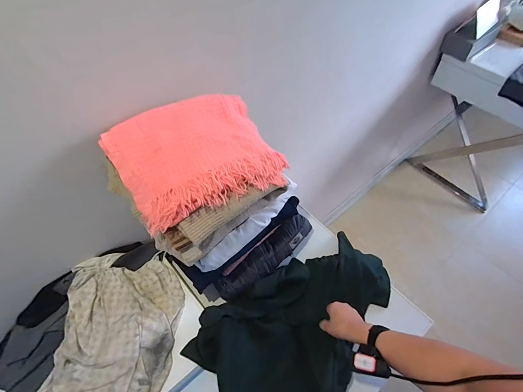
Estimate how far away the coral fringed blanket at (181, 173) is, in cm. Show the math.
Edges: (121, 183), (258, 130)
Real size: about 26.3 cm
Size in pixels = sqrt((258 - 121)^2 + (183 - 130)^2) = 147 px
Focal length: about 280 px
Depth = focal length * real size / size in pixels = 280 * 26.3 / 147 = 50.1 cm
